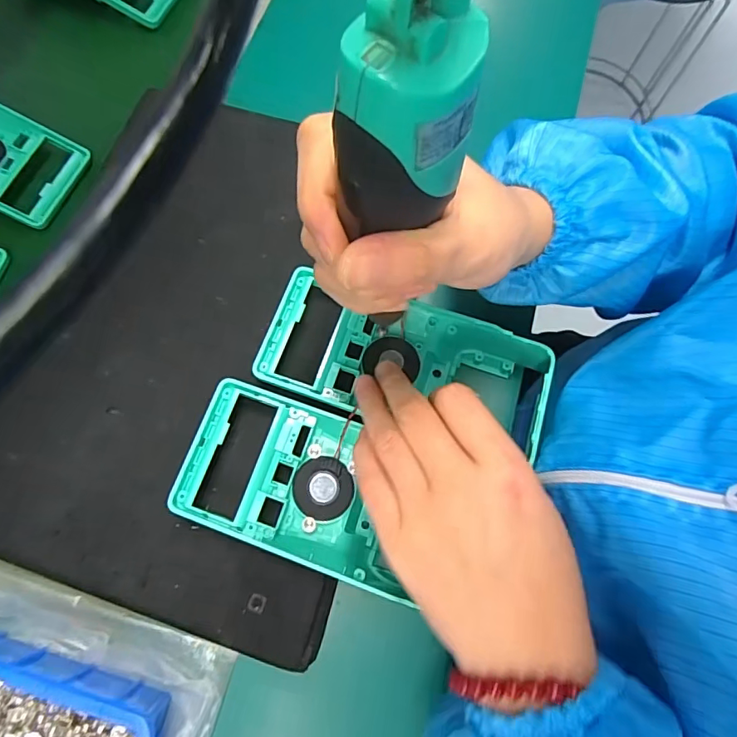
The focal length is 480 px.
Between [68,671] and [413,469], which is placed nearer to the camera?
[413,469]

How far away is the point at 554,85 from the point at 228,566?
3.179 feet

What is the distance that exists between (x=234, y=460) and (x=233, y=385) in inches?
1.87

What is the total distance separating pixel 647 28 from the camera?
4.006 ft

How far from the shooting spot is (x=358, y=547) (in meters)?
0.284

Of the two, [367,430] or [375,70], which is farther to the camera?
[367,430]

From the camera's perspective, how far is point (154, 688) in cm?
28.3

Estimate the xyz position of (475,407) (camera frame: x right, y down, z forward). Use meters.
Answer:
(0.050, 0.018, 0.238)

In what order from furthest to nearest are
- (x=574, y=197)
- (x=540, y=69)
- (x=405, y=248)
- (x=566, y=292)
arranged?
(x=540, y=69) > (x=566, y=292) > (x=574, y=197) > (x=405, y=248)

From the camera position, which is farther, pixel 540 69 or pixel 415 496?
pixel 540 69

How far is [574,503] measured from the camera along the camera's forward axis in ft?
0.847

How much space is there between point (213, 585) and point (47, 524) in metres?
0.104

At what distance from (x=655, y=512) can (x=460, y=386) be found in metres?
0.097

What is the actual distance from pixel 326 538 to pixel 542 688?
122 mm

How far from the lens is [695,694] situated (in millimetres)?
209

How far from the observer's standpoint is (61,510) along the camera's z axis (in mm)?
278

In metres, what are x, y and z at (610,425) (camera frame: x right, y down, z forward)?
(0.125, 0.029, 0.265)

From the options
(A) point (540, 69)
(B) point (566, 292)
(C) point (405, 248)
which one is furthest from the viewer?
(A) point (540, 69)

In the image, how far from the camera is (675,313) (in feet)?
0.787

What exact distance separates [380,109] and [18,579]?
32.9cm

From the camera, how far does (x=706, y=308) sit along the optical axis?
8.97 inches

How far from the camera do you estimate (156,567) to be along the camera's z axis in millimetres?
274

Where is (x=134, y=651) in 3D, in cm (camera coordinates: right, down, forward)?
(-13.6, 16.3, 28.2)
